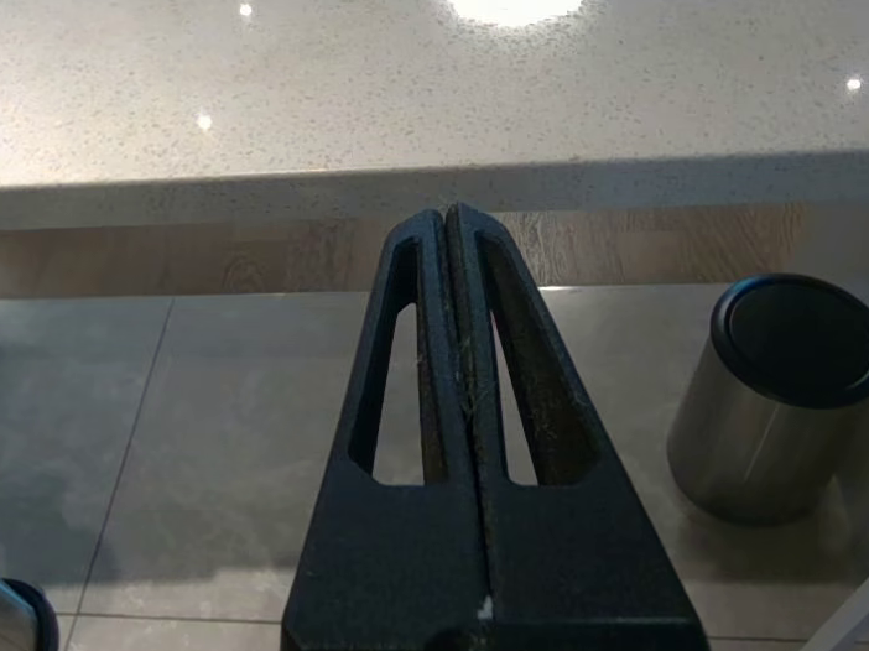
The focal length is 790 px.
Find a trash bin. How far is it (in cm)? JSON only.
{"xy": [794, 365], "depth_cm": 93.3}
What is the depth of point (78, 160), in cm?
48.5
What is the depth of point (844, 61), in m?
0.466
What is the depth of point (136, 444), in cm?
128.7
